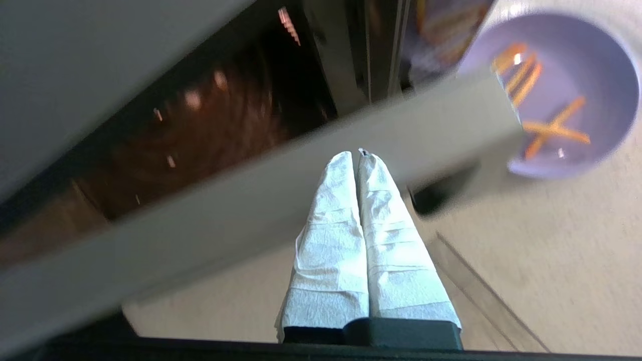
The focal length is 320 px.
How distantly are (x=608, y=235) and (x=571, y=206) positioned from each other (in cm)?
4.7

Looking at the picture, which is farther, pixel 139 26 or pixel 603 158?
pixel 603 158

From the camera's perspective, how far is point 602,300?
1.152 ft

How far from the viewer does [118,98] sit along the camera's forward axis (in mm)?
137

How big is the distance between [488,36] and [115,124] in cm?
41.5

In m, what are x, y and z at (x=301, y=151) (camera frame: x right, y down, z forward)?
(-0.010, -0.014, 0.160)

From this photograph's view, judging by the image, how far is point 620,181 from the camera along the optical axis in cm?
36.3

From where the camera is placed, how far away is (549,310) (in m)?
0.364

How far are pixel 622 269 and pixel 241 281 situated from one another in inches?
17.13

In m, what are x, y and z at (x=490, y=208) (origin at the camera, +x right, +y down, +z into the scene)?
(0.203, 0.034, 0.387)

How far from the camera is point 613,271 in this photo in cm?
35.3

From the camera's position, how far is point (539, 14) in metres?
0.382

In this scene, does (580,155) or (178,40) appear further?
(580,155)

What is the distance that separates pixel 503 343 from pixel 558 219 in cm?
15.9

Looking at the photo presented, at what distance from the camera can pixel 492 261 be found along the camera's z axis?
1.247 ft

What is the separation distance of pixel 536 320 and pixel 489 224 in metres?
0.120

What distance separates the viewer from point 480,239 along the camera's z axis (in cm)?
38.4

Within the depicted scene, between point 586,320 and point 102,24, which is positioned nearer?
point 102,24

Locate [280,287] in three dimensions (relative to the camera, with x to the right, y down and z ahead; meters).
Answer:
(-0.051, 0.130, 0.392)

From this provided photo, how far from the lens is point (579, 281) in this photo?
35.9cm

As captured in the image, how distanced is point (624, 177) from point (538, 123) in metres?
0.107
